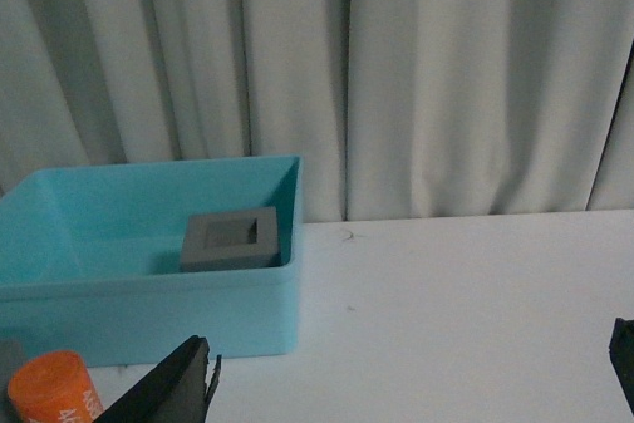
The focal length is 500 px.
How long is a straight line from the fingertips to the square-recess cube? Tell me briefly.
Distance from the fingertips to the square-recess cube: 40.9 cm.

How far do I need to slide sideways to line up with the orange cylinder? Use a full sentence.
The horizontal offset in the image from the tool tip to the orange cylinder is 20.4 cm to the left.

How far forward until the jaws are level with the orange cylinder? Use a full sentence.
The gripper's remaining advance to be level with the orange cylinder is 14.6 cm.

